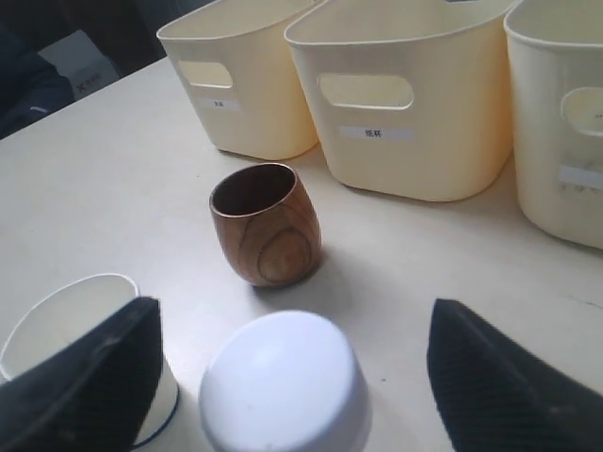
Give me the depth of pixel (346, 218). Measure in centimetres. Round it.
40 centimetres
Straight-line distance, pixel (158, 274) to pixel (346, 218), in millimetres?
169 millimetres
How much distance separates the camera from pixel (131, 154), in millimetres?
629 millimetres
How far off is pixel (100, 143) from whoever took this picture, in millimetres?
692 millimetres
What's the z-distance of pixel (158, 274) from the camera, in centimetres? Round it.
40 centimetres
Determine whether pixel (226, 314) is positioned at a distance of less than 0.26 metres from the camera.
no
